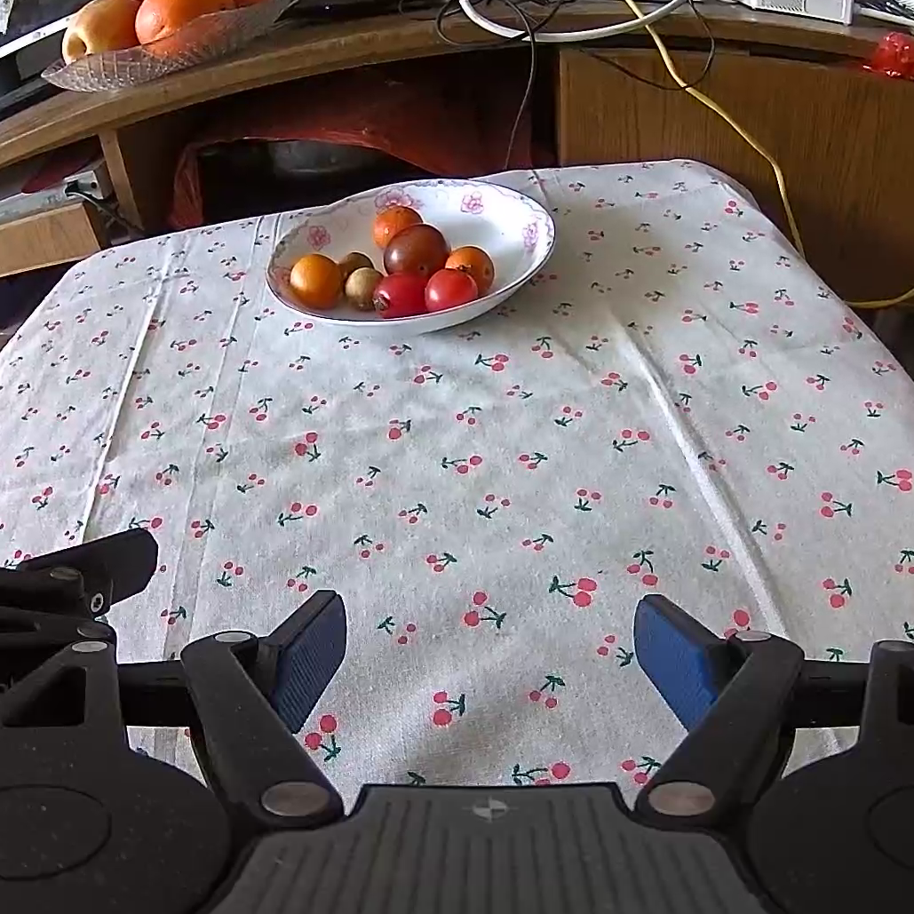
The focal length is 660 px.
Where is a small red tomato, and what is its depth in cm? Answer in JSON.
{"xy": [448, 286], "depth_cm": 35.1}
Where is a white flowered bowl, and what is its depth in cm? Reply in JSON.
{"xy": [482, 214], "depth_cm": 44.1}
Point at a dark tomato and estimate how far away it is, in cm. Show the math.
Location: (418, 250)
Opposite edges: (386, 245), (448, 256)
Apparent span = √((448 - 386)² + (256 - 245)²) = 63 px
Real span ≈ 3.8 cm
Distance = focal length · real span / apparent span = 660 · 3.8 / 63 = 39.8 cm
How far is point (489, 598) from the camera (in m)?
0.25
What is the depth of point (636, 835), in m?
0.05
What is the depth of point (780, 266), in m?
0.39
